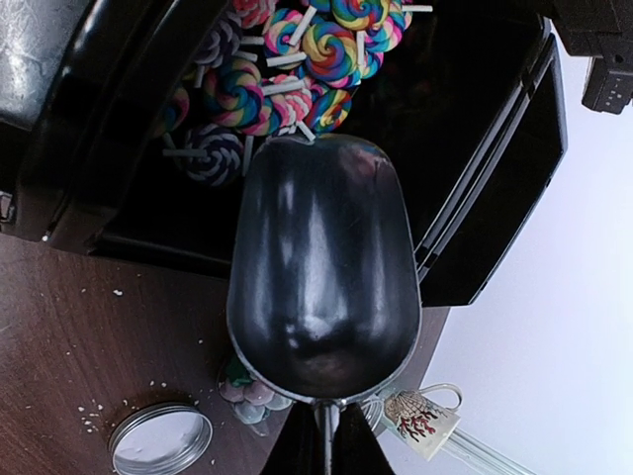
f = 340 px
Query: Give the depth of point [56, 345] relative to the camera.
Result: Approx. 5 inches.
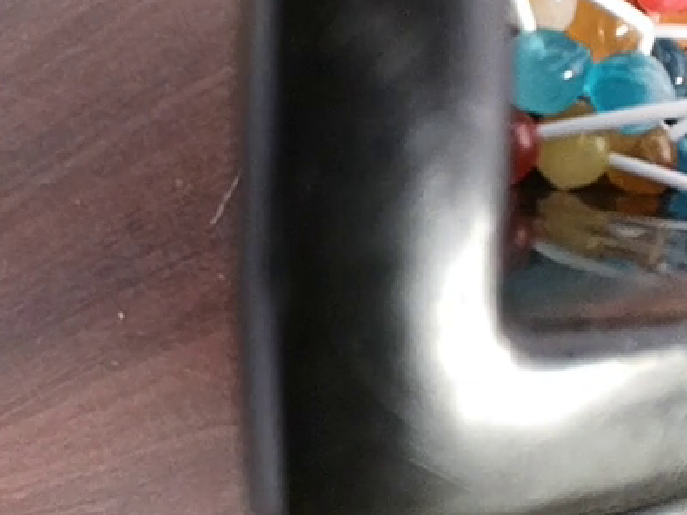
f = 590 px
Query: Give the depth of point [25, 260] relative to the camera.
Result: Approx. 6 inches.
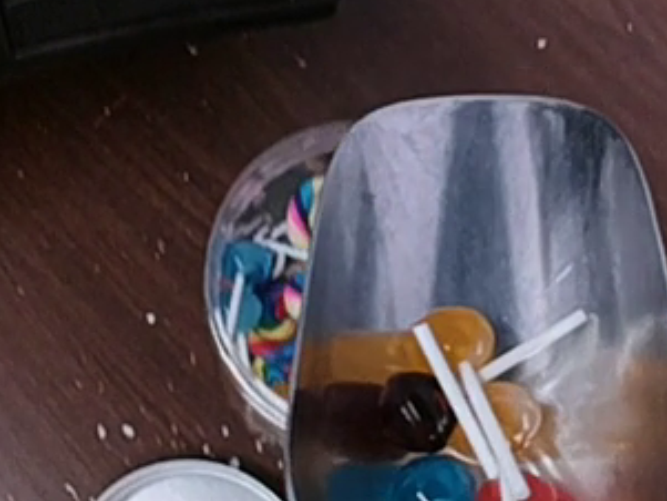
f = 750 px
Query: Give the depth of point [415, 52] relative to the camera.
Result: Approx. 13 inches.
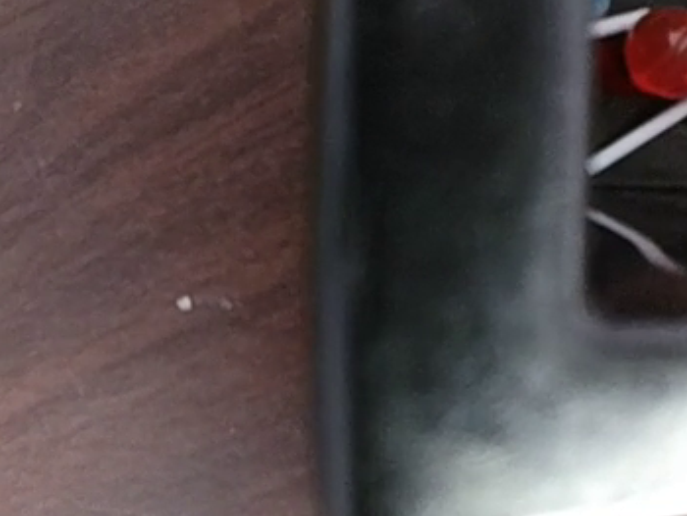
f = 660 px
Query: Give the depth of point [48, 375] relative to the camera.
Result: Approx. 5 inches.
